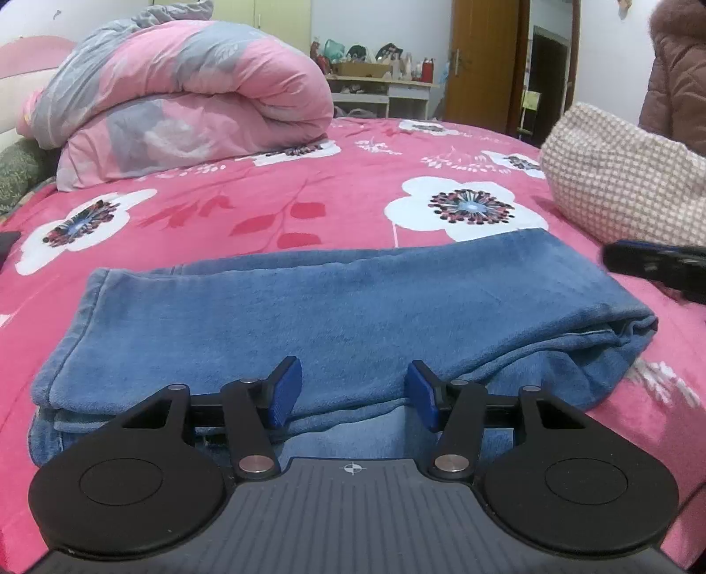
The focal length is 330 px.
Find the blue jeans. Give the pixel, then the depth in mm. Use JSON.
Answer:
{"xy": [336, 318], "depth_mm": 200}

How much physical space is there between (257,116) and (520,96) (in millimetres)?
2491

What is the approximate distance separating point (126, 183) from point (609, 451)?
72.6 cm

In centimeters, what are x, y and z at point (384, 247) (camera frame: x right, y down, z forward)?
(3.2, -4.5, 33.9)

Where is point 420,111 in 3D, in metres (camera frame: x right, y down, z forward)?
(0.447, -1.205, 1.958)

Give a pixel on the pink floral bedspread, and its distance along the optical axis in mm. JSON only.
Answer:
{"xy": [344, 199], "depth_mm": 436}

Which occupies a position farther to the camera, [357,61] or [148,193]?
[357,61]

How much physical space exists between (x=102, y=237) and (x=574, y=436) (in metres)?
0.49

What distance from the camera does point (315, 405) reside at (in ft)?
0.47

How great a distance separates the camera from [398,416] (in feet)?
0.46

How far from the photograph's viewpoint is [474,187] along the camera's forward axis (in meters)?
0.50

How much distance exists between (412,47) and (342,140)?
1.82 meters

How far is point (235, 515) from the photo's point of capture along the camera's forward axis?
0.04 meters

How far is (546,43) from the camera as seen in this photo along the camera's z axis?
87.06 inches

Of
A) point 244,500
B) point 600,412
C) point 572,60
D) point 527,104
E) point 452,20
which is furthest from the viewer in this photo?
point 527,104

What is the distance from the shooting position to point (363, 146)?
0.70 m

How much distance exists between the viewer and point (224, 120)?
0.56 meters

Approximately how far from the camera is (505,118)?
85.65 inches

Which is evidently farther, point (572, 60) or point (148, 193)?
point (572, 60)
